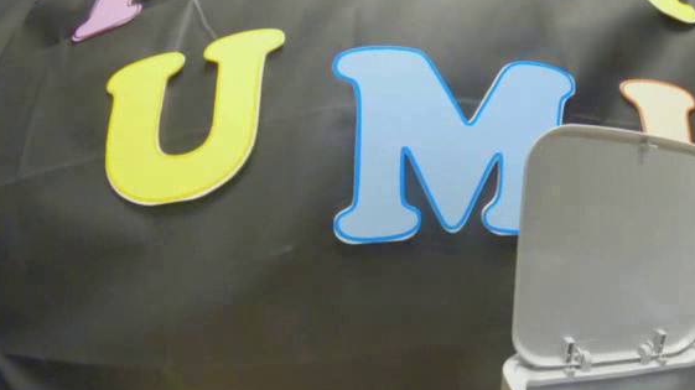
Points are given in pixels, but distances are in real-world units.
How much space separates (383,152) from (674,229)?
395 mm

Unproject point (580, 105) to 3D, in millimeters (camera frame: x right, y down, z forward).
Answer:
(368, -196, 572)

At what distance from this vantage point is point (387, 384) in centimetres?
55.0

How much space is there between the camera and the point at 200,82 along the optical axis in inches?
23.87

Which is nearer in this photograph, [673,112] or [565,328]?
[565,328]

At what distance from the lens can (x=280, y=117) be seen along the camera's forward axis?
0.59m

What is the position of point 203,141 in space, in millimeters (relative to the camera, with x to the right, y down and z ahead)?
(-224, -106, 595)

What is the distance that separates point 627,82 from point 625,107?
0.05 m

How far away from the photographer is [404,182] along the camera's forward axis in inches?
22.21

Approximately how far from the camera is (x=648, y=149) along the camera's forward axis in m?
0.25

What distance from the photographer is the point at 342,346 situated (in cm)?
55.7

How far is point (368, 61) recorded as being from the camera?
584 millimetres

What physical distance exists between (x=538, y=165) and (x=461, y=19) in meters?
0.46

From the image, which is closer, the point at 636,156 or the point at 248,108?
the point at 636,156

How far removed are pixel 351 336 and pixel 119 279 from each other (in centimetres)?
40.4

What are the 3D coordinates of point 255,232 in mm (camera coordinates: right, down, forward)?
(-136, 57, 577)

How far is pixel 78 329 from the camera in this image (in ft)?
1.87

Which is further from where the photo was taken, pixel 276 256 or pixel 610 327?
pixel 276 256

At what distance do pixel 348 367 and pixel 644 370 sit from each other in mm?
433

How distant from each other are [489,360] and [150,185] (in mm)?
638

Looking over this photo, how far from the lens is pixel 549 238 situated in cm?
26.4
